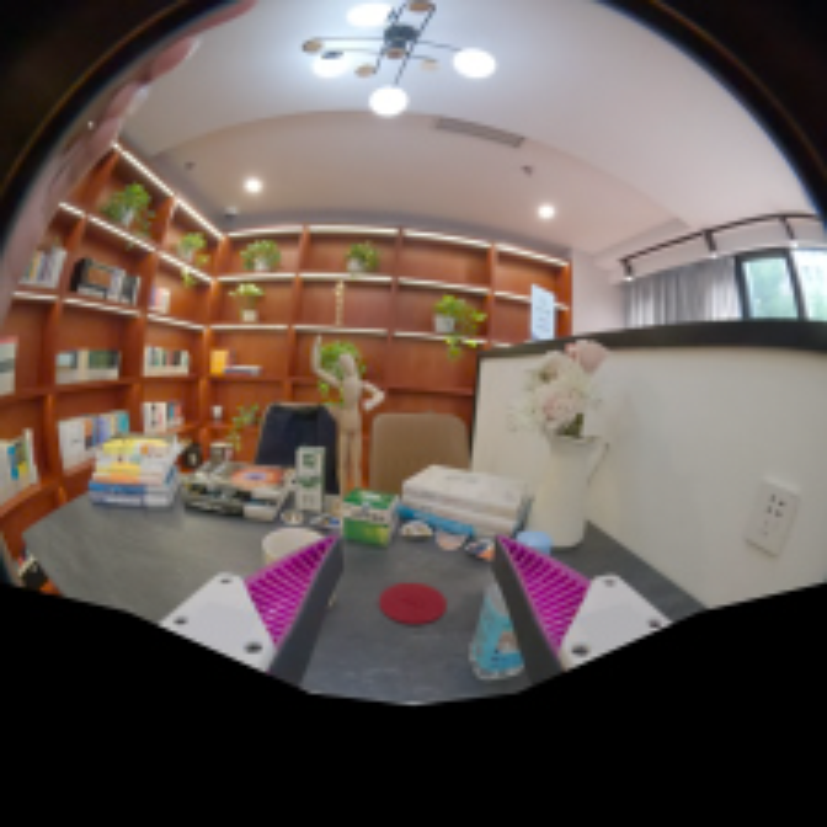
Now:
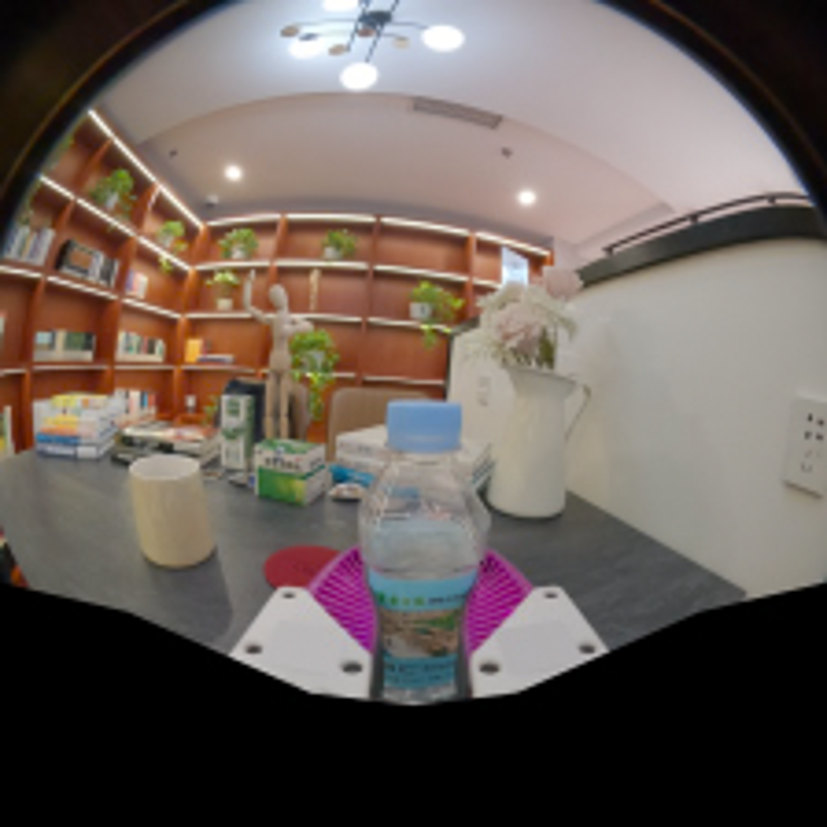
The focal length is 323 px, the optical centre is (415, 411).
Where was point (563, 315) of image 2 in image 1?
[593, 398]
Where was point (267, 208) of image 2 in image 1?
[289, 220]
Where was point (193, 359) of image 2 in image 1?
[219, 370]
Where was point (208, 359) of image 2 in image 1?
[234, 370]
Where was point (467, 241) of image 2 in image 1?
[488, 253]
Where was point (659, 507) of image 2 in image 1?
[654, 542]
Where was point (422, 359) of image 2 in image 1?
[446, 369]
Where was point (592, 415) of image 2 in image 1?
[609, 461]
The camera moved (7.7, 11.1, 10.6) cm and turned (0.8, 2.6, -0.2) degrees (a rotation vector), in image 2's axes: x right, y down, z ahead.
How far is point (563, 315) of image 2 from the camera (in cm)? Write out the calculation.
Same point in image 1: (593, 398)
Lens distortion: too large to triangulate
Estimated depth ≈ 38.3 cm
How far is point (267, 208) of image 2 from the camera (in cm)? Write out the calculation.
Same point in image 1: (289, 220)
Lens distortion: too large to triangulate
Estimated depth ≈ 208.0 cm
